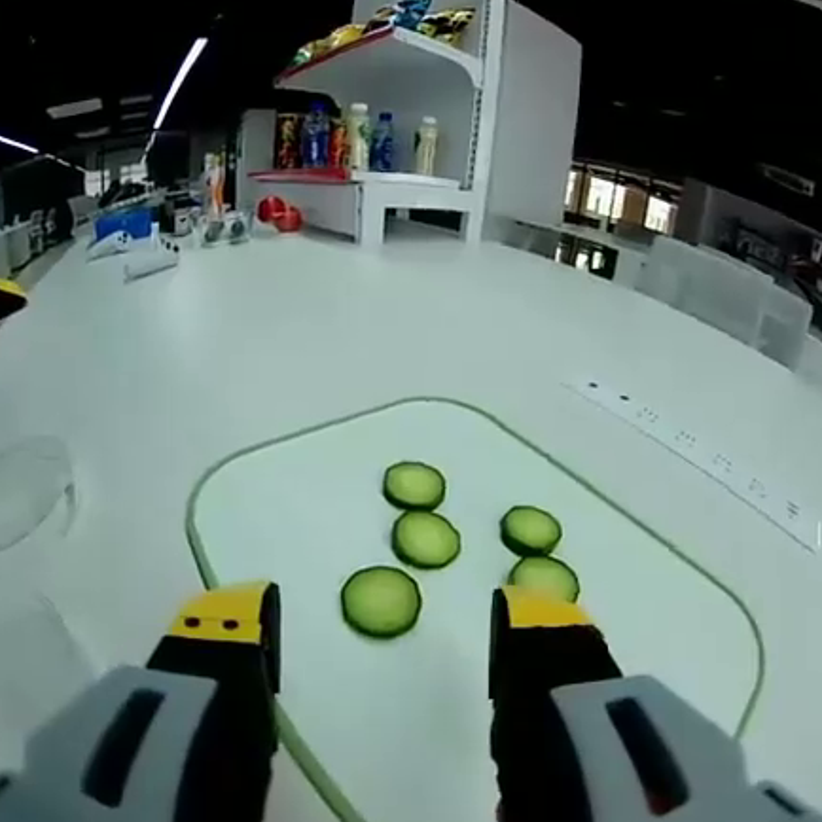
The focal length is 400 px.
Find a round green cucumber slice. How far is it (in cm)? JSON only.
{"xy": [413, 485], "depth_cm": 20.3}
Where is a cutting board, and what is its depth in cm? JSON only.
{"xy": [389, 718], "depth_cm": 10.5}
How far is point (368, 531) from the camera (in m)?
0.182
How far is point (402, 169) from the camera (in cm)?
103.5
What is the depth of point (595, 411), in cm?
30.1
